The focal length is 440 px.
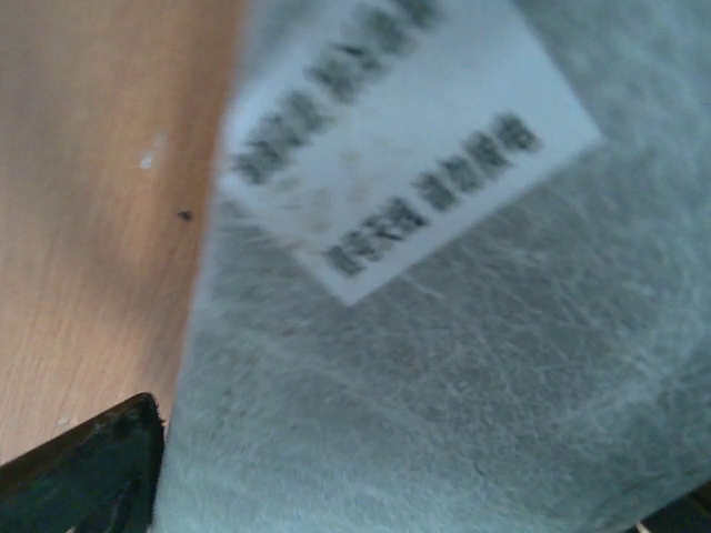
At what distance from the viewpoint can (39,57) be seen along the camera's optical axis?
7.2 centimetres

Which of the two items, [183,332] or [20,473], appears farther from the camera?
[183,332]

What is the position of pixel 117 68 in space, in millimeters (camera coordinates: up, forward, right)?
(32, 71, -39)

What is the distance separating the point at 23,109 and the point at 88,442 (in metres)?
0.060

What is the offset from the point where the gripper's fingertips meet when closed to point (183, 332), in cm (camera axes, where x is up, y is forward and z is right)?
(1.6, 0.8, -4.2)

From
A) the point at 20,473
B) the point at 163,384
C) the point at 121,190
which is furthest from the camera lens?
the point at 163,384

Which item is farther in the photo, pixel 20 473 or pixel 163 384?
pixel 163 384

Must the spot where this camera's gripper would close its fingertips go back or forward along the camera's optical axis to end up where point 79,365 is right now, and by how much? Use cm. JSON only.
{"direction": "forward", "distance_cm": 2.3}

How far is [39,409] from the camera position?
0.135m

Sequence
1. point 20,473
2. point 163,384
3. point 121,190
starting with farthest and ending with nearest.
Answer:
point 163,384
point 121,190
point 20,473

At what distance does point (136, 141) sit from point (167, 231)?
1.9cm

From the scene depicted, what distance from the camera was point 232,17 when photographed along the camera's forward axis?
6.4 centimetres

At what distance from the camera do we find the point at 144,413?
0.290ft

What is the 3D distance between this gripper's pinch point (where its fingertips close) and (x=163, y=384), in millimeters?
57

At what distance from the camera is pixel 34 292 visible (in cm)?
10.5

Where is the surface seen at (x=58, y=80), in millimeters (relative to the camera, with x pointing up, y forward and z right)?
(32, 74, -51)

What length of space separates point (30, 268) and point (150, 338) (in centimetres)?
3.1

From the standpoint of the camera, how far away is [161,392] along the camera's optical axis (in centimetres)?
11.9

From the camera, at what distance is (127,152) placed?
0.079m

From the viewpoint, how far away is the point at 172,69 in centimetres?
6.9

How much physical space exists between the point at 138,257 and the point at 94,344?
0.120 feet

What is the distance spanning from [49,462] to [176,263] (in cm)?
4.2

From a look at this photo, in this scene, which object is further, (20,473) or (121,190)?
(121,190)

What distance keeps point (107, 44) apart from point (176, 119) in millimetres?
15

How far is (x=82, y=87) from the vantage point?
0.242 feet

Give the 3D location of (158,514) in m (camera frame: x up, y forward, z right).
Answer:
(-0.050, 0.085, -0.039)
